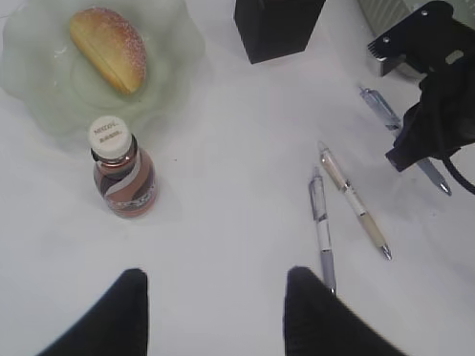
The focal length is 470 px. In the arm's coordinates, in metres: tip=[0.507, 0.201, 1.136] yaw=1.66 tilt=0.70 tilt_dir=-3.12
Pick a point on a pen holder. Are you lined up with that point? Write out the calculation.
Pen holder: pixel (274, 26)
Going straight down, the gripper lands at: (192, 329)
Offset right in the picture ≈ 0.083 m
Offset up in the picture ≈ 0.313 m
Picture right, in the arm's axes = (cos(yaw), sin(yaw)) = (cos(1.66), sin(1.66)) = (-0.089, 0.996)
Picture up, in the arm's axes = (-sin(yaw), cos(yaw)) = (-0.996, -0.089)
Move = offset right · picture right + offset up · picture up = 0.083 · (-0.089, 0.996) + 0.313 · (-0.996, -0.089) = (-0.319, 0.055) m
Target = tip + move = (0.507, 0.201) + (-0.319, 0.055) = (0.188, 0.256) m
Distance to move = √((-0.319)² + 0.055²) = 0.324 m
Lined up (within 0.02 m)? 0.324 ≥ 0.02, so no
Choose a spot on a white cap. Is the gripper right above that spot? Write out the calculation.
White cap: pixel (110, 138)
Going straight down, the gripper lands at: (192, 329)
Offset right in the picture ≈ -0.068 m
Offset up in the picture ≈ 0.136 m
Picture right, in the arm's axes = (cos(yaw), sin(yaw)) = (cos(1.66), sin(1.66)) = (-0.089, 0.996)
Picture up, in the arm's axes = (-sin(yaw), cos(yaw)) = (-0.996, -0.089)
Move = offset right · picture right + offset up · picture up = -0.068 · (-0.089, 0.996) + 0.136 · (-0.996, -0.089) = (-0.129, -0.080) m
Target = tip + move = (0.507, 0.201) + (-0.129, -0.080) = (0.378, 0.121) m
Distance to move = √((-0.129)² + (-0.080)²) = 0.152 m
Lined up (within 0.02 m)? 0.152 ≥ 0.02, so no
